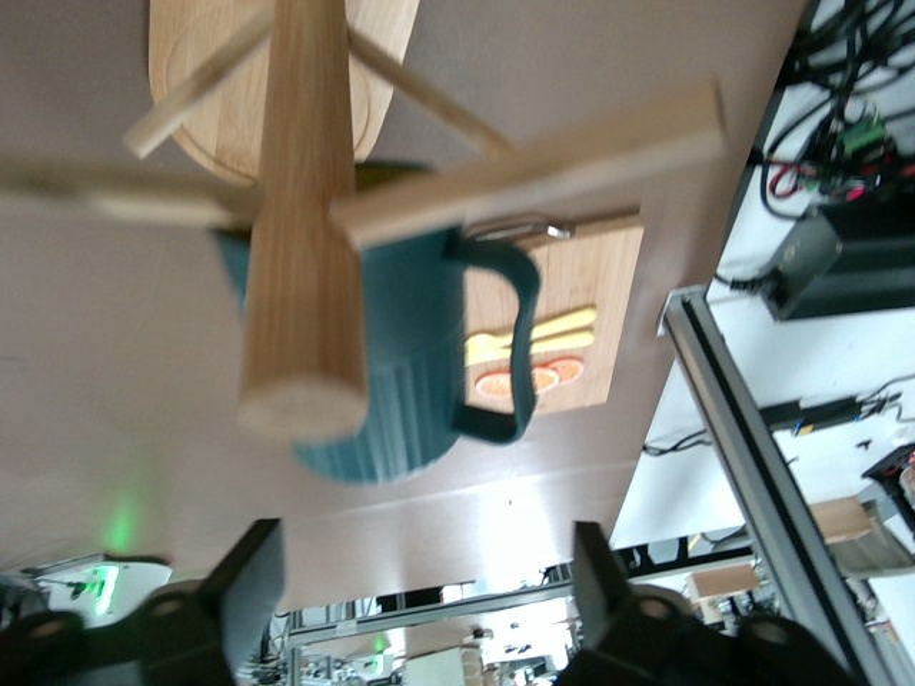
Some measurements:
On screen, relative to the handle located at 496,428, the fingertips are lower.
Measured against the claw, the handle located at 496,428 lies right.
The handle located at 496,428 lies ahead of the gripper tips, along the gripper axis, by 2.8 cm.
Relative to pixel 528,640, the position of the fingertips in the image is higher.
